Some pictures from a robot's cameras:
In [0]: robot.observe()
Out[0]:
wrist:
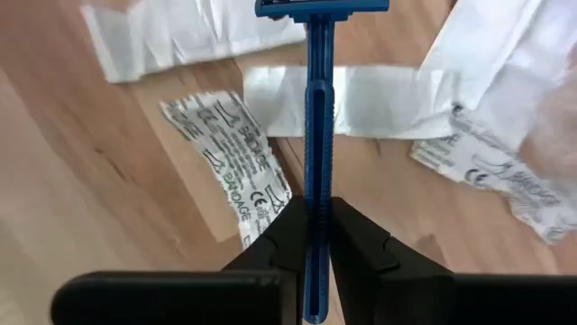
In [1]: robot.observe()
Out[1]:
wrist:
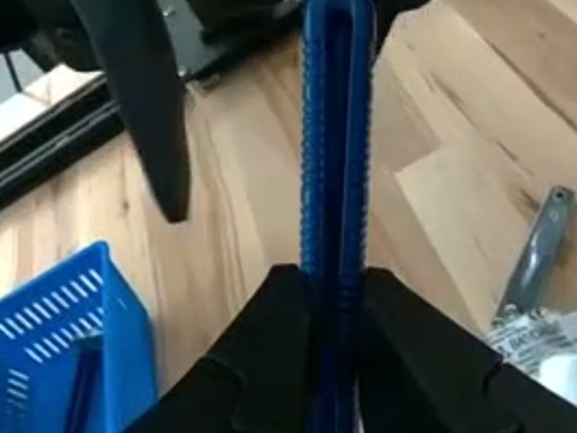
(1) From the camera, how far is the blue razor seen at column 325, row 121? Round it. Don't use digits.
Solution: nine centimetres
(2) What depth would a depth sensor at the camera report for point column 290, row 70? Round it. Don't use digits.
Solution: fifty-three centimetres
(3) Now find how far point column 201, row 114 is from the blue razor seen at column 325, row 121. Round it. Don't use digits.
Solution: forty-seven centimetres
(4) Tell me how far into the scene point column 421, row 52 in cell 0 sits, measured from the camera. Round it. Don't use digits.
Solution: twelve centimetres
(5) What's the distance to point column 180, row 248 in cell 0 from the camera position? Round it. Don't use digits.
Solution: thirteen centimetres
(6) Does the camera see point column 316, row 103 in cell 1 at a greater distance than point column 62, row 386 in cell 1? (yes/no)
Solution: no
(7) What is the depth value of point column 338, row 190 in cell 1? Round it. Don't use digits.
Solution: nine centimetres
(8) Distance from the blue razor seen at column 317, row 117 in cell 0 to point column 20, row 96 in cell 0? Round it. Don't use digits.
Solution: thirteen centimetres
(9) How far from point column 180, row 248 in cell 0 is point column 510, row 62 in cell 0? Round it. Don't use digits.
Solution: sixteen centimetres
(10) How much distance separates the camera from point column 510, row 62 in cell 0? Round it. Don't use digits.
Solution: twelve centimetres
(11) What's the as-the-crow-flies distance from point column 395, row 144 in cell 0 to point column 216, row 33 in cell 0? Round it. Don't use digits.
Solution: nine centimetres
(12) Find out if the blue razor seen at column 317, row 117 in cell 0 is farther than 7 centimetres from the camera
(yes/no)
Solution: yes
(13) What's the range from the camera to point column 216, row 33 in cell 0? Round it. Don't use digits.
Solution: twelve centimetres
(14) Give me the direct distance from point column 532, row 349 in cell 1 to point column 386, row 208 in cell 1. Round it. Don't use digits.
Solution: thirteen centimetres
